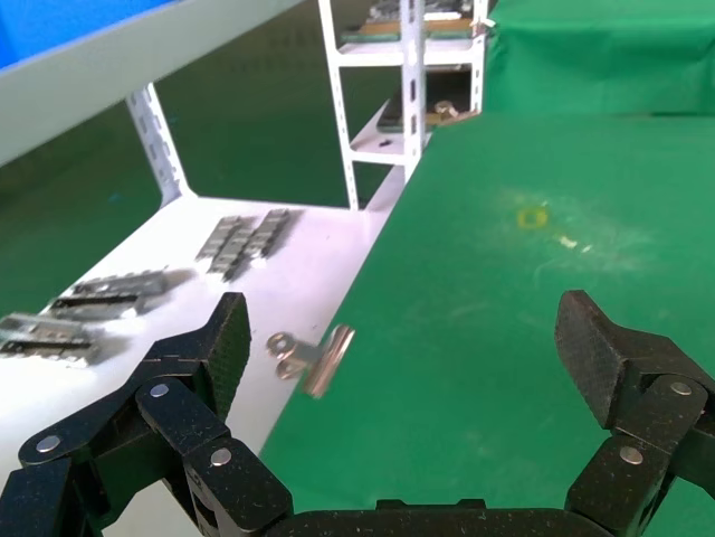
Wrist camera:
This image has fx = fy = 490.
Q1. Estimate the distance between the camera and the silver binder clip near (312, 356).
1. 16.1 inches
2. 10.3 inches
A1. 1

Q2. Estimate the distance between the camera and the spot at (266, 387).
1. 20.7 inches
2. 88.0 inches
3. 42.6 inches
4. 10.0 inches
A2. 1

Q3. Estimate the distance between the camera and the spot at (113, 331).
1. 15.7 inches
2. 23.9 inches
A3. 2

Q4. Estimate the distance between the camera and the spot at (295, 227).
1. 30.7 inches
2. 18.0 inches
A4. 1

